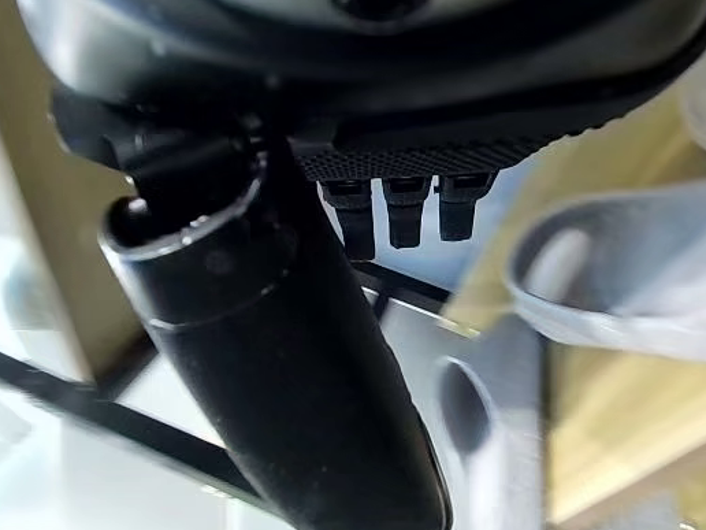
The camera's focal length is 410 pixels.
Input: distance from pixel [609, 488] to pixel [401, 407], in mm? Use a full sentence.
Output: Measured point to point, pixel [609, 488] and pixel [401, 407] are 221 mm apart.
Input: distance from pixel [556, 37] to pixel [589, 477], in mm? Use a full sentence.
Output: Measured point to point, pixel [556, 37] and pixel [589, 477] are 272 mm apart.
Input: distance from pixel [73, 121] to pixel [624, 366], in mm? Use a full sentence.
Output: Measured point to point, pixel [73, 121] and pixel [624, 366] are 295 mm apart.
